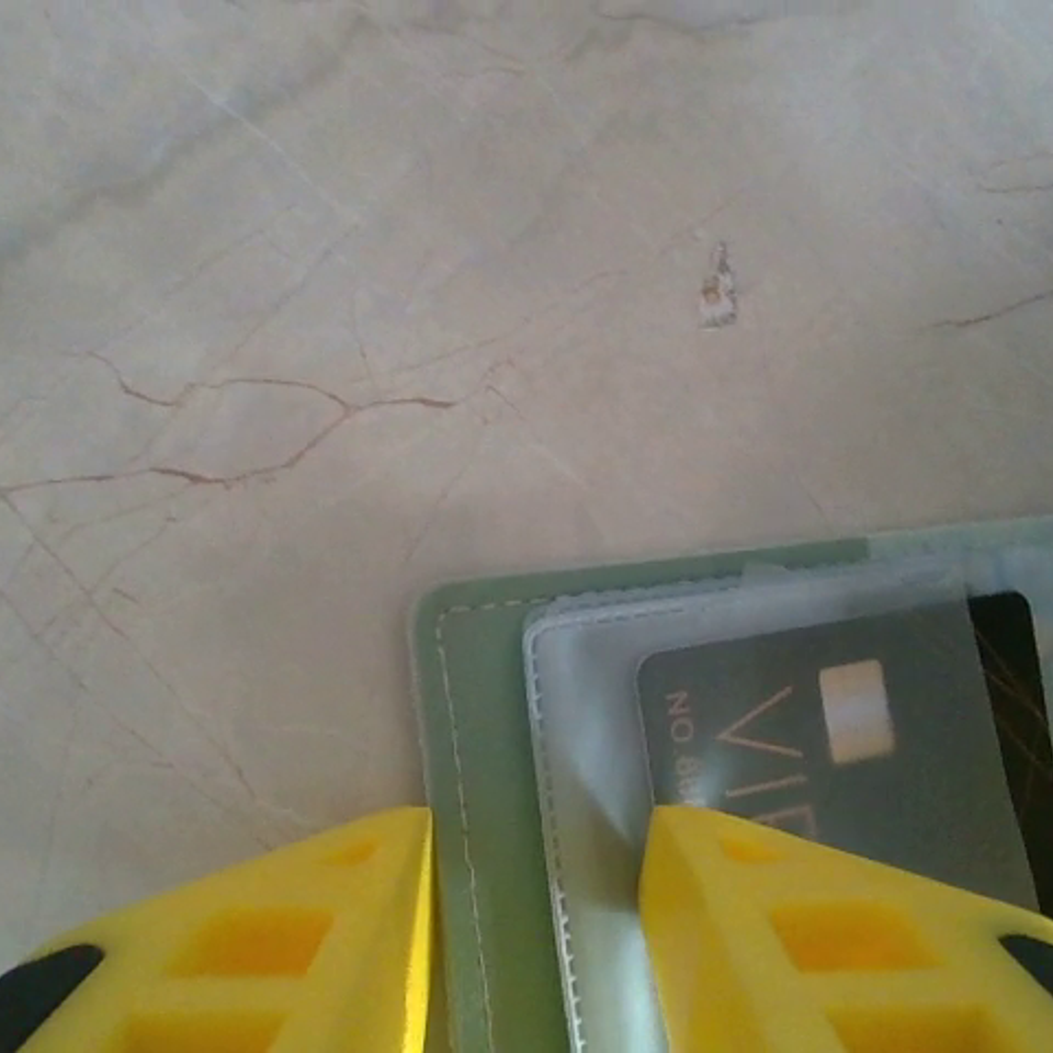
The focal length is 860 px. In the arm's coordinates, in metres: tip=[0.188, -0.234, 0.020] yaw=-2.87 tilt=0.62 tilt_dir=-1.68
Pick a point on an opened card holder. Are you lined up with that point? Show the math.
Opened card holder: at (444, 744)
Spot straight below the gripper: (535, 843)
Offset right in the image: about -0.010 m
Offset up in the image: about 0.011 m
Image right, in the arm's axes = (cos(yaw), sin(yaw)) = (cos(-2.87), sin(-2.87)) = (-0.963, -0.268)
Image up, in the arm's axes = (-sin(yaw), cos(yaw)) = (0.268, -0.963)
Move = offset right * image right + offset up * image up = -0.010 * (-0.963, -0.268) + 0.011 * (0.268, -0.963) = (0.013, -0.008) m
Goal = tip + move = (0.188, -0.234) + (0.013, -0.008) = (0.201, -0.242) m
Length of the move = sqrt(0.013^2 + (-0.008)^2) = 0.015 m
Lined up (within 0.02 m)? 0.015 < 0.02, so yes
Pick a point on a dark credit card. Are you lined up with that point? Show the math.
Dark credit card: at (817, 757)
Spot straight below the gripper: (535, 843)
Offset right in the image: about 0.034 m
Offset up in the image: about 0.008 m
Image right, in the arm's axes = (cos(yaw), sin(yaw)) = (cos(-2.87), sin(-2.87)) = (-0.963, -0.268)
Image up, in the arm's axes = (-sin(yaw), cos(yaw)) = (0.268, -0.963)
Move = offset right * image right + offset up * image up = 0.034 * (-0.963, -0.268) + 0.008 * (0.268, -0.963) = (-0.031, -0.017) m
Goal = tip + move = (0.188, -0.234) + (-0.031, -0.017) = (0.157, -0.251) m
Length of the move = sqrt((-0.031)^2 + (-0.017)^2) = 0.035 m
Lined up (within 0.02 m)? 0.035 >= 0.02, so no
